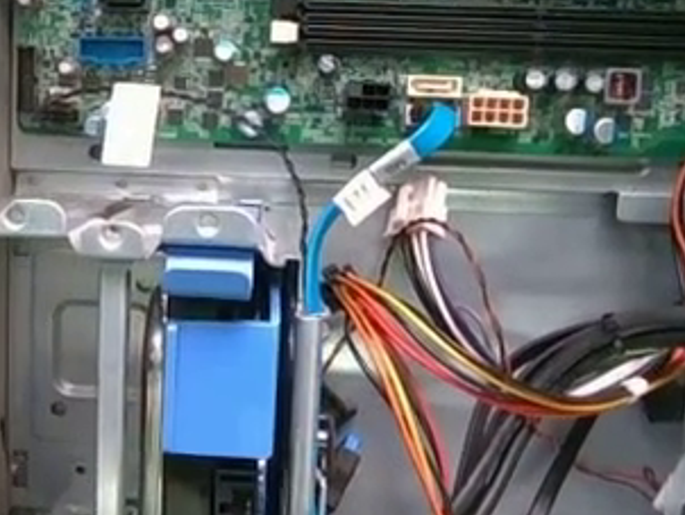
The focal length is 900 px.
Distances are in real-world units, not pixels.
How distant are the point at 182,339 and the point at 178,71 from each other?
0.151 meters

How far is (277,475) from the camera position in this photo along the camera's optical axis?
17.8 cm

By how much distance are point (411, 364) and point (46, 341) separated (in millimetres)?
132

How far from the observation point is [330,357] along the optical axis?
1.033ft

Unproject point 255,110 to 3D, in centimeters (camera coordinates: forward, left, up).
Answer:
(29.6, 2.9, 4.9)

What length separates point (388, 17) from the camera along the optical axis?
0.291 m

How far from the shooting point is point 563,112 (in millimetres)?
305

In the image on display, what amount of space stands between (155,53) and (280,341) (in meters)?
0.152

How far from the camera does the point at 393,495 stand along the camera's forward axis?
1.101ft

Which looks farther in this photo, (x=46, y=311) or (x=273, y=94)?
(x=46, y=311)

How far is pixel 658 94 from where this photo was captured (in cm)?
30.8

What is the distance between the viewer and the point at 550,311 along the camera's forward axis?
327 mm

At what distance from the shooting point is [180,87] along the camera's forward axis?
0.293 meters

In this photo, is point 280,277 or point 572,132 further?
point 572,132

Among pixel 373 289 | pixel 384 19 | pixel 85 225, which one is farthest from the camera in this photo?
pixel 384 19

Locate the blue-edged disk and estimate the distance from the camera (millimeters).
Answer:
[221,382], 167 millimeters

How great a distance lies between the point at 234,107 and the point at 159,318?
13.8 cm

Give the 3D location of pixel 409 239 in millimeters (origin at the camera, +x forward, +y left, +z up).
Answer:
(303, -21, 6)
